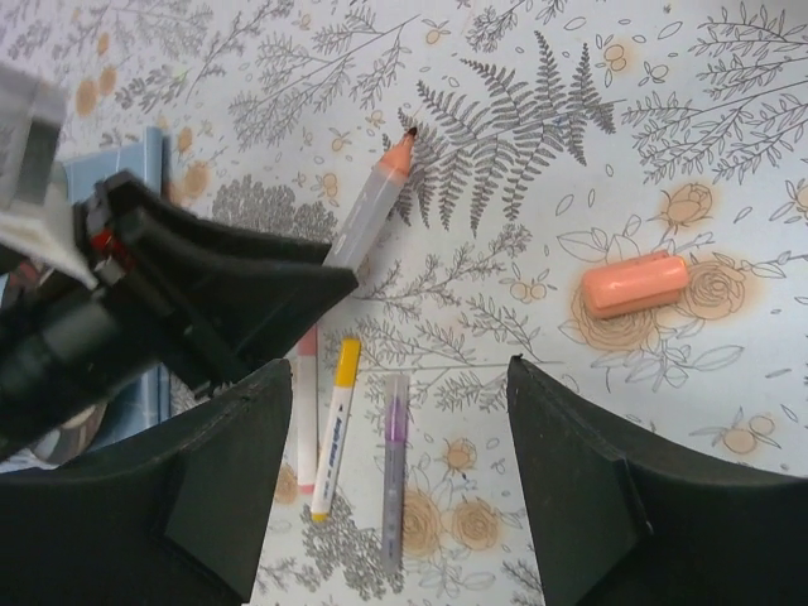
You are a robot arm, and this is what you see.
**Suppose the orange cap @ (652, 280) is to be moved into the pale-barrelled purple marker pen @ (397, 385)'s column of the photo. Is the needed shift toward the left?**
yes

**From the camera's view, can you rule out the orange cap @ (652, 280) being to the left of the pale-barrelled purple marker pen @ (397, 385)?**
yes

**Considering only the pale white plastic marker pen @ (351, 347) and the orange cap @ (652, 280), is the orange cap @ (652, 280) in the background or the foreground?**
the foreground

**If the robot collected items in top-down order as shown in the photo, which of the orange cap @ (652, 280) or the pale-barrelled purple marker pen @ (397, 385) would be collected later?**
the pale-barrelled purple marker pen

